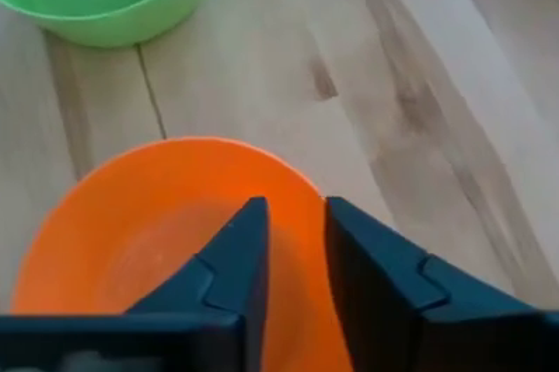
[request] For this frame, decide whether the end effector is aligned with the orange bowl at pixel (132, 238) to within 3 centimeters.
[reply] No.
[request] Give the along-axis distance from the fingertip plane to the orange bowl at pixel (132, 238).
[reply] 6.5 centimeters.
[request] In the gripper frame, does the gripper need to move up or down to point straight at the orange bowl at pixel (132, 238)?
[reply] Down.
